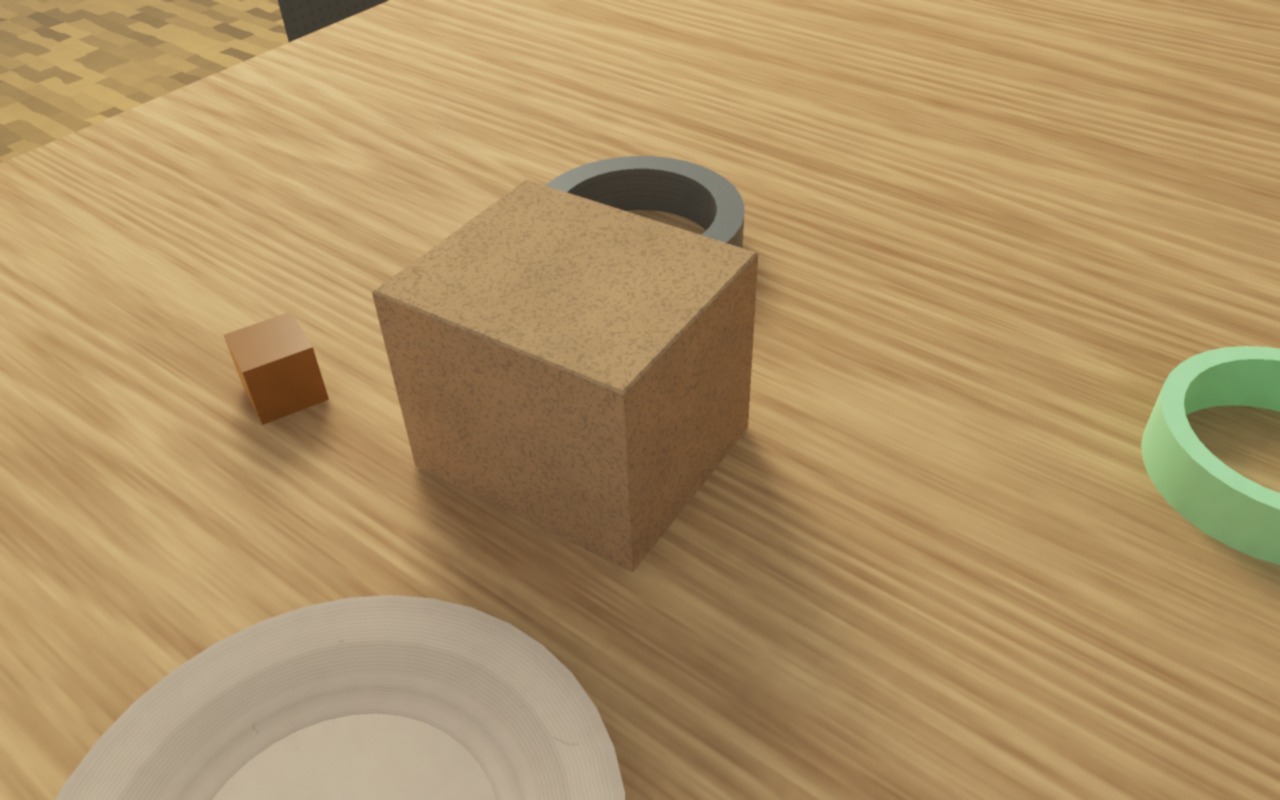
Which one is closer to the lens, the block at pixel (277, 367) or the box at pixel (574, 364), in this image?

box

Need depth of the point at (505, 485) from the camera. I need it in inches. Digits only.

14.3

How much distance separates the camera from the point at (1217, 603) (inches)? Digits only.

13.2

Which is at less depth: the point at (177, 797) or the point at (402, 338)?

point at (177, 797)

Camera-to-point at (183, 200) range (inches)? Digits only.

21.5

